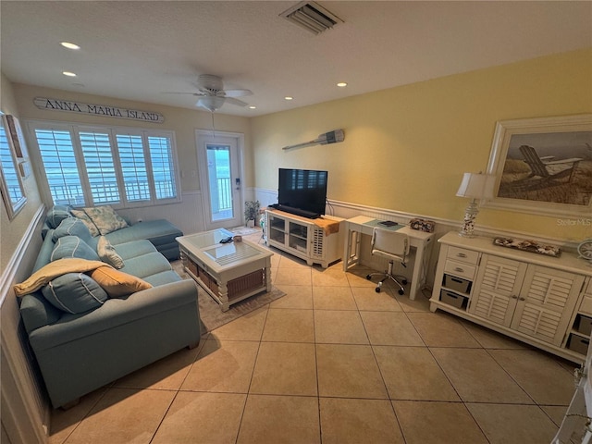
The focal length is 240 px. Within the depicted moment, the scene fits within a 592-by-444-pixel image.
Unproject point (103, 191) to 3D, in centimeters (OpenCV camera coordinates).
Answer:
(-295, -47, 367)

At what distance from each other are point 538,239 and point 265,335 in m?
2.59

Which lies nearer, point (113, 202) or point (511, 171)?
point (511, 171)

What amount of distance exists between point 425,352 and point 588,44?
2589mm

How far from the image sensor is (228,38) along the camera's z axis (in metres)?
1.75

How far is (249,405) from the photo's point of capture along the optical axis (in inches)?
60.8

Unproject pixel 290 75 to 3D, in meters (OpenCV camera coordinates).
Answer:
(-0.05, -1.53, 2.50)

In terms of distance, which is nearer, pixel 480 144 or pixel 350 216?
pixel 480 144

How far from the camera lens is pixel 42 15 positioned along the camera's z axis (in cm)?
149

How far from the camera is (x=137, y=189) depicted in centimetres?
396

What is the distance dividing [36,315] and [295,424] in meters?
1.60

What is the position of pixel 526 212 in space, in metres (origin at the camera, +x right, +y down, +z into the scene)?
(2.09, -0.09, 2.17)

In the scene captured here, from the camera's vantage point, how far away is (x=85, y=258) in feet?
6.25

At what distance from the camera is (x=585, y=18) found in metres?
1.43

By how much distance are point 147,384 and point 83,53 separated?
269 cm

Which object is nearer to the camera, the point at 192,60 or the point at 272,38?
the point at 272,38

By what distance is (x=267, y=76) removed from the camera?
254 centimetres

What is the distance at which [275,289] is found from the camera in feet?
9.45

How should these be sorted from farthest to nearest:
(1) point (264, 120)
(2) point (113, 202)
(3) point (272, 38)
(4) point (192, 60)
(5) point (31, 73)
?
(1) point (264, 120) > (2) point (113, 202) > (5) point (31, 73) > (4) point (192, 60) > (3) point (272, 38)

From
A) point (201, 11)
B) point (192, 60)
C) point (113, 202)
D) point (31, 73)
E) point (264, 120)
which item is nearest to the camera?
point (201, 11)

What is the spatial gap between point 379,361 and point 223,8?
265 cm

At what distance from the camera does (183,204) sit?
14.8 ft

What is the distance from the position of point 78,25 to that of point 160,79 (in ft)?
3.55
